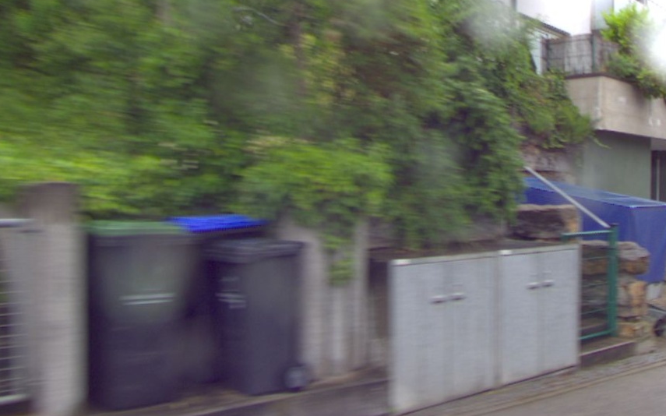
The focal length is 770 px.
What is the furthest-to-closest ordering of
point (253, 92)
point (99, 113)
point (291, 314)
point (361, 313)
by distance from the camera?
point (99, 113), point (253, 92), point (361, 313), point (291, 314)

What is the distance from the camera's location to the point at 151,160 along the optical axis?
17.1 feet

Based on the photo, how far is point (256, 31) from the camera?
5529 millimetres

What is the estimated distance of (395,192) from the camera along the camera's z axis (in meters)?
6.23

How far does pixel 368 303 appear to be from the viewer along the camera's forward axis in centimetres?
547

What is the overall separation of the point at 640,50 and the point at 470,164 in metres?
7.97

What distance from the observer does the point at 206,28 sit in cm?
565

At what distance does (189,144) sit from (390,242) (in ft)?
5.62

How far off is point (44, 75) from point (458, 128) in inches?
143

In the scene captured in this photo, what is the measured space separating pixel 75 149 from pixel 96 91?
78cm

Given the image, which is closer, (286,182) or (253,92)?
(286,182)

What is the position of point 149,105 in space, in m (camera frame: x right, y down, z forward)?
(-1.30, -0.70, 5.57)

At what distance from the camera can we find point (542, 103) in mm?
12319

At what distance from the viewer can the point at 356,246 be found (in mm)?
5332

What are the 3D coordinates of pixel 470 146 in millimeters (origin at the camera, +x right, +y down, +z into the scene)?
(1220, -518, 6775)

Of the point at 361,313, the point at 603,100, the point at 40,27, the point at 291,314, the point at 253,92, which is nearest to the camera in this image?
the point at 291,314

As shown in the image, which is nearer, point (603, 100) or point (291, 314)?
point (291, 314)

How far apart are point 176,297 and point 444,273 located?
2029 millimetres

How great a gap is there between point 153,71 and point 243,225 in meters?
1.33

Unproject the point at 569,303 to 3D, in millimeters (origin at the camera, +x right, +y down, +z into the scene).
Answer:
(2069, 799, 6668)

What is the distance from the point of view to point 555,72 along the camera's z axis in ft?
42.1

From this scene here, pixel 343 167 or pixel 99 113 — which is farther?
pixel 99 113

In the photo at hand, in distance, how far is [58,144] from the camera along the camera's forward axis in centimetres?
607
